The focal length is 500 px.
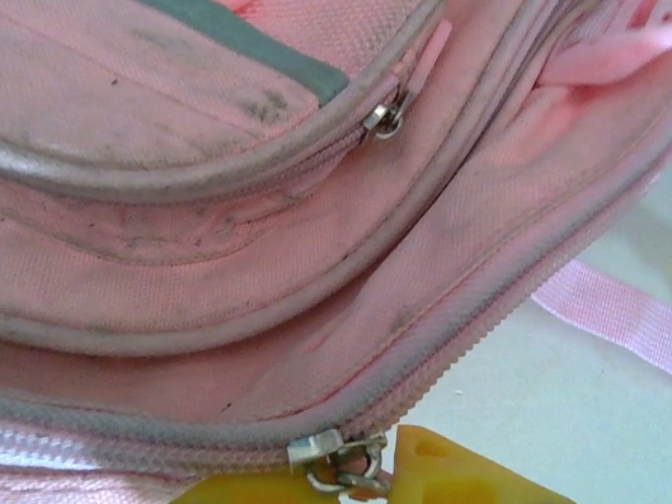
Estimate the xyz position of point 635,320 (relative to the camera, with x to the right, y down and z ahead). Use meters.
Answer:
(0.122, 0.028, 0.196)

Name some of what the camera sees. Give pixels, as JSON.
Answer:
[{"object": "backpack", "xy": [205, 221]}]

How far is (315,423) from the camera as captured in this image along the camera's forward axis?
0.073 metres

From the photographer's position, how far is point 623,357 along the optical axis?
19.5cm

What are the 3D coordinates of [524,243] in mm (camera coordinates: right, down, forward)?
(34, -2, 89)

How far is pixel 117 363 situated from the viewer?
0.115 metres

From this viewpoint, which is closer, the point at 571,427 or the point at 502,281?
the point at 502,281

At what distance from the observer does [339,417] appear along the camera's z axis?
7.4 centimetres

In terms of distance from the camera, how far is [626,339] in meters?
0.194

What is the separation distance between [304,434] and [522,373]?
5.57 inches

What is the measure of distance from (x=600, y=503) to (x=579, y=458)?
17 mm

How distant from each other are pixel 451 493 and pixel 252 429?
3.0cm

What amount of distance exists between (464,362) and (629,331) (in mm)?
71

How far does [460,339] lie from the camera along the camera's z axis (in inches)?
3.26

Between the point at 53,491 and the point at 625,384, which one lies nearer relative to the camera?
the point at 53,491

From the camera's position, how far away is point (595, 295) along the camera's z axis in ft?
0.651

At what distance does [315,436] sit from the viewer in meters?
0.073
